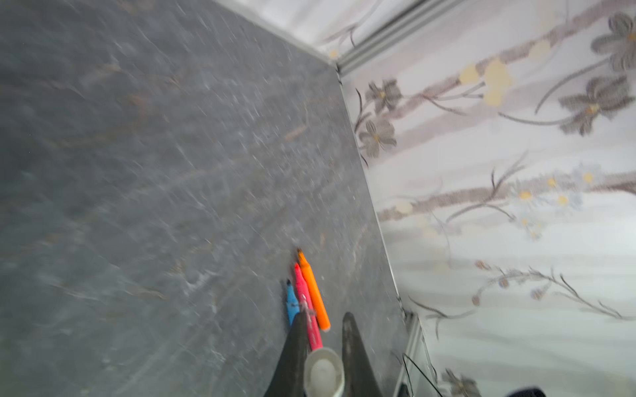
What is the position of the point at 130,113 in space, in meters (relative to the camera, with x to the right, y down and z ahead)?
(-0.169, -0.067, 0.192)

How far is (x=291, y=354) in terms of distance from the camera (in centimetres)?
6.8

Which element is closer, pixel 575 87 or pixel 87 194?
pixel 87 194

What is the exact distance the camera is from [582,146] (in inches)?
17.22

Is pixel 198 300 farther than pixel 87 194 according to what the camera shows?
Yes

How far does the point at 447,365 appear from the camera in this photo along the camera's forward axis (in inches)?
26.37

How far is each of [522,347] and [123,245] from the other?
2.719ft

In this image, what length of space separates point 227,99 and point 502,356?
0.84 m

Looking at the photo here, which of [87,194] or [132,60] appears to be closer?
[87,194]

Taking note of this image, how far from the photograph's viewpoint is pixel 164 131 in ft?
0.69

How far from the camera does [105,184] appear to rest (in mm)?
169

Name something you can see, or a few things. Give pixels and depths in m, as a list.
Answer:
- white cap [323,373]: 0.063 m

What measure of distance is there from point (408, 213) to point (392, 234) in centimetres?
8.0

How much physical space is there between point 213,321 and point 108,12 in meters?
0.27

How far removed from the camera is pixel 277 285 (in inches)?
11.08

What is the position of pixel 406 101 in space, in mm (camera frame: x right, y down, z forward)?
(213, -230, 580)

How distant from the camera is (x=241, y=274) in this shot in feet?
0.80

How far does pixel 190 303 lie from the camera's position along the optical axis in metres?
0.20
